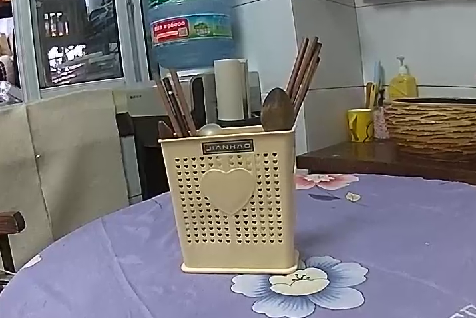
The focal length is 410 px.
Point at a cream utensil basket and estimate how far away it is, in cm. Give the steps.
Location: (232, 178)
Opposite edges: (172, 202), (294, 199)
Size in pixels = √((294 - 172)² + (202 - 199)²) = 122 px
Physical size ≈ 13.2 cm
Depth = focal length · physical size / size in pixels = 410 · 13.2 / 122 = 44.4 cm
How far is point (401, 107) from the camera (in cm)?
89.9
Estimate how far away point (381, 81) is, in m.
1.277
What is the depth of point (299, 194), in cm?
72.4
